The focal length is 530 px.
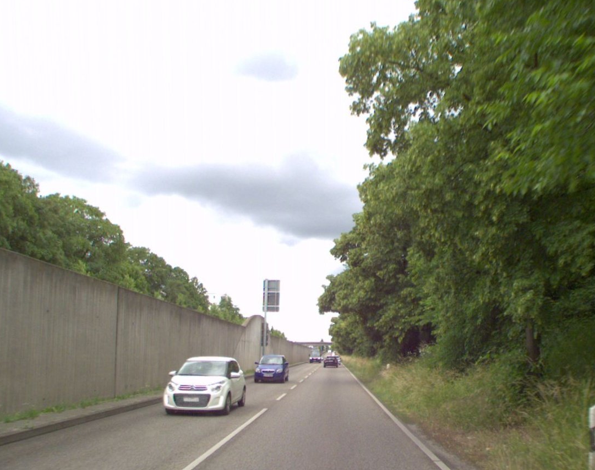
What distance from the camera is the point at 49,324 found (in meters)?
12.0

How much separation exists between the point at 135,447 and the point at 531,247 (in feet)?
23.5

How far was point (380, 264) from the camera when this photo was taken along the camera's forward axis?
28.3 m

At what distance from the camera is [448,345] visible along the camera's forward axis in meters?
16.9

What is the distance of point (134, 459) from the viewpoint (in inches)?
286

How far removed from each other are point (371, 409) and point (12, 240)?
172 ft

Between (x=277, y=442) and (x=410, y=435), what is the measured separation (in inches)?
101

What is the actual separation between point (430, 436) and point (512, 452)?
3.03 meters

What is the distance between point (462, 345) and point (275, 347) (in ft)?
132

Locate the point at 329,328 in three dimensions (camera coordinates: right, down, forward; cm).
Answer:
(439, 1239, 7045)

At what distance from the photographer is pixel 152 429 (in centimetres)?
1029

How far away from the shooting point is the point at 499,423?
9.70m

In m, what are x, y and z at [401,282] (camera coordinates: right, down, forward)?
(5.49, 2.50, 27.87)

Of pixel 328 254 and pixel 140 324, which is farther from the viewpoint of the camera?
pixel 328 254

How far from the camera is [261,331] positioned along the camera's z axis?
151ft

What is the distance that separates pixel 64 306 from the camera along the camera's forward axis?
1281 cm

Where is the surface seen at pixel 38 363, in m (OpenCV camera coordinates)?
(-5.63, 2.78, 11.53)

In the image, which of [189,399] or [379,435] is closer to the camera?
[379,435]

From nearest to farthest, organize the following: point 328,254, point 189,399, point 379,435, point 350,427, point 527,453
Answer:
point 527,453
point 379,435
point 350,427
point 189,399
point 328,254

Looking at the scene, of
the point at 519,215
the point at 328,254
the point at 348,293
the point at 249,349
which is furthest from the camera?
the point at 249,349

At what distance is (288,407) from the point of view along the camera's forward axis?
15.3 m

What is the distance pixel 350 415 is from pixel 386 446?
4896 mm
